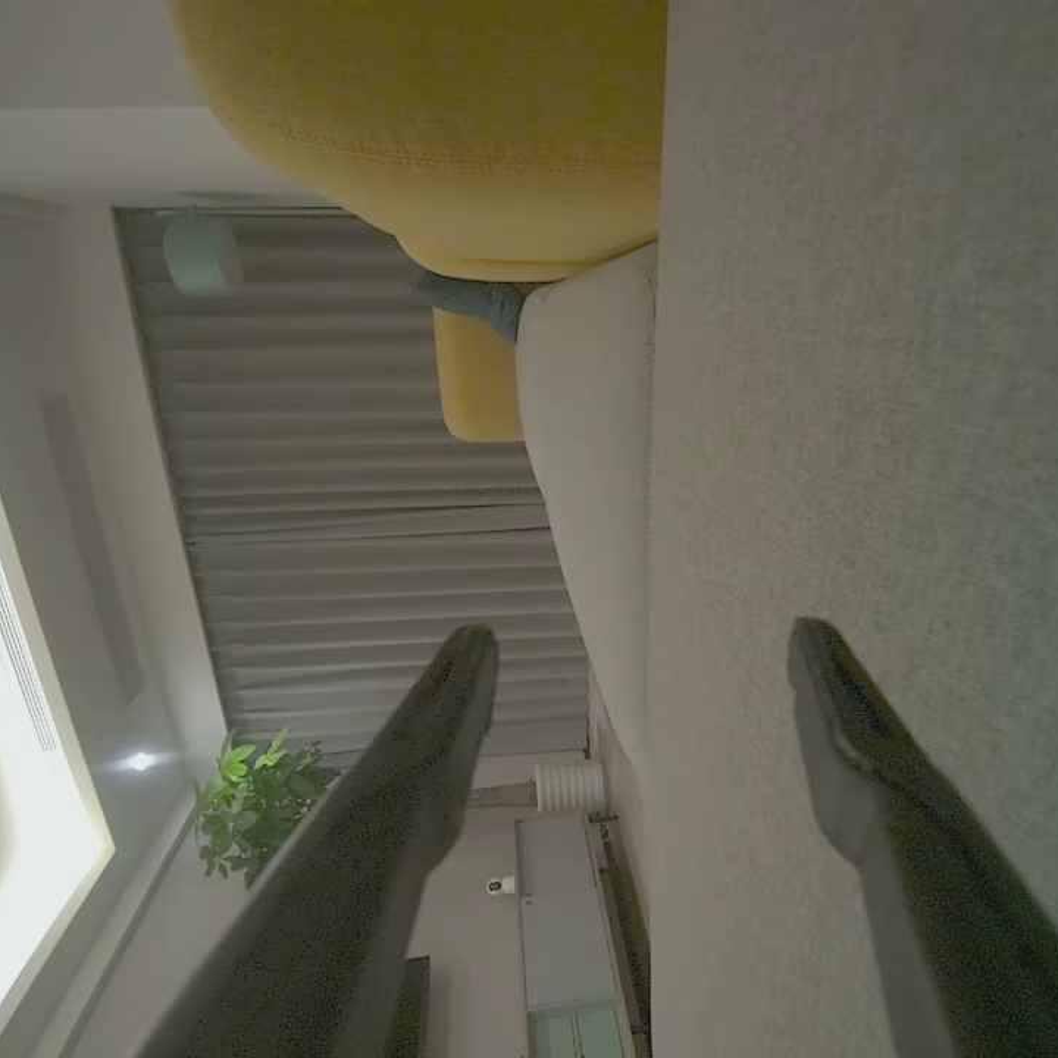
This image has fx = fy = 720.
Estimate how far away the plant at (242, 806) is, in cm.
323.7
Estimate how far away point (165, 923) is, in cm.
320.8
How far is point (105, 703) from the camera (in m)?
3.395
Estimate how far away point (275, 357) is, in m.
3.520
